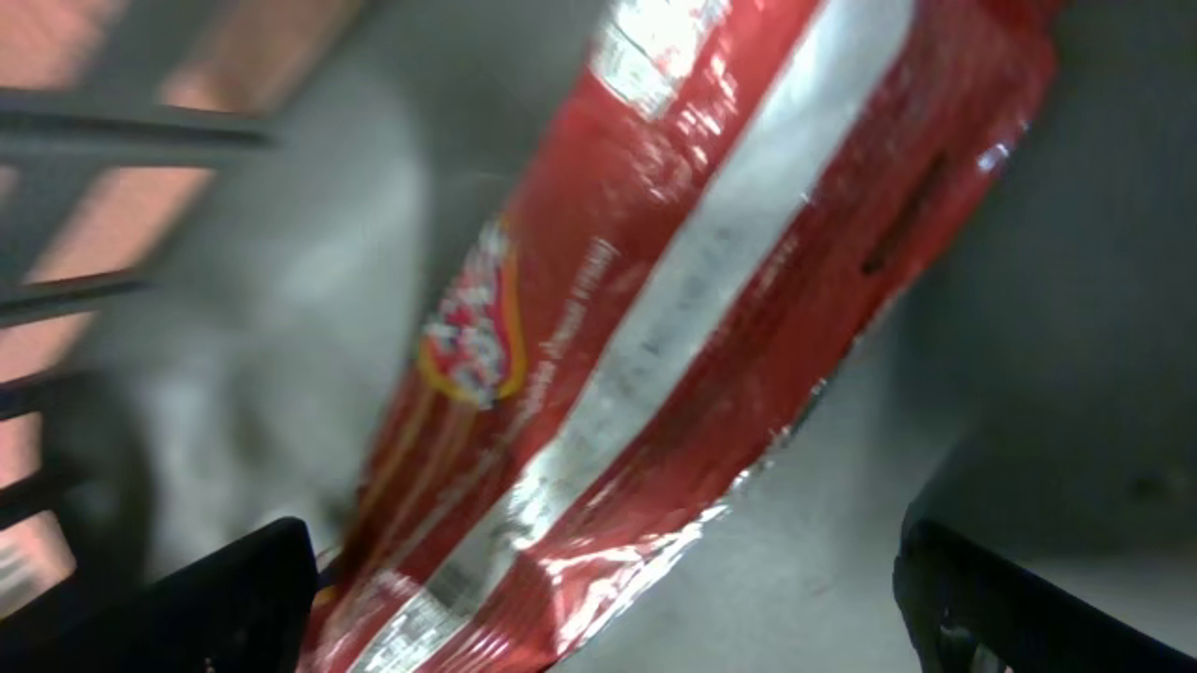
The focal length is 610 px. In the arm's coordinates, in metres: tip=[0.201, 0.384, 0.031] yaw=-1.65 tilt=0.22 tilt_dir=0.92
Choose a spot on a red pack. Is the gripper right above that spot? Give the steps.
Red pack: pixel (782, 133)
Where the gripper would land: (597, 548)
Error right in the picture ≈ 0.022 m
Error up in the picture ≈ 0.062 m
Picture right, in the arm's axes = (cos(yaw), sin(yaw)) = (cos(-1.65), sin(-1.65)) = (-0.079, -0.997)
Picture up, in the arm's axes = (-sin(yaw), cos(yaw)) = (0.997, -0.079)
Move = error right × picture right + error up × picture up = 0.022 × (-0.079, -0.997) + 0.062 × (0.997, -0.079) = (0.060, -0.027) m
Goal = tip + move = (0.201, 0.384) + (0.060, -0.027) = (0.261, 0.357) m
Distance to move = √(0.060² + (-0.027)²) = 0.066 m
Lined up (within 0.02 m)? 0.066 ≥ 0.02, so no
